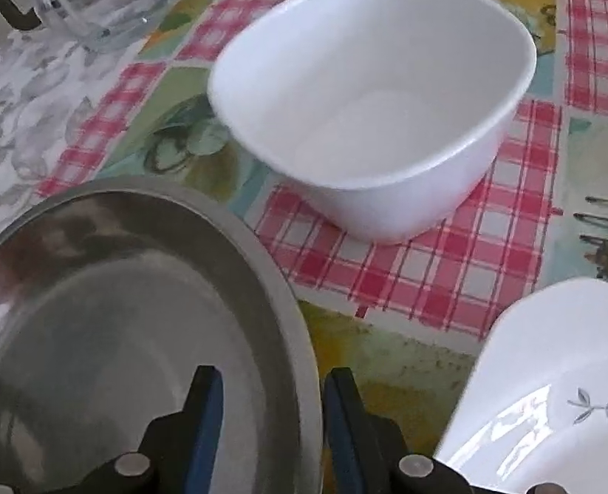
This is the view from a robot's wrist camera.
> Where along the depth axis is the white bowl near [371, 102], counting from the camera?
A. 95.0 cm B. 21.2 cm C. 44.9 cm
B
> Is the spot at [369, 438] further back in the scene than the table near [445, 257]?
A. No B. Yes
A
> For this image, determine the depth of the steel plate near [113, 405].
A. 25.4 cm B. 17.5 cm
B
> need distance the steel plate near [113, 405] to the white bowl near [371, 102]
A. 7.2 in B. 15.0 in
A
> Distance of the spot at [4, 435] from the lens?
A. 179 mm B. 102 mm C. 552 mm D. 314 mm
A
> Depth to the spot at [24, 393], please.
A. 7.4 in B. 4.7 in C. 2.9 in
A
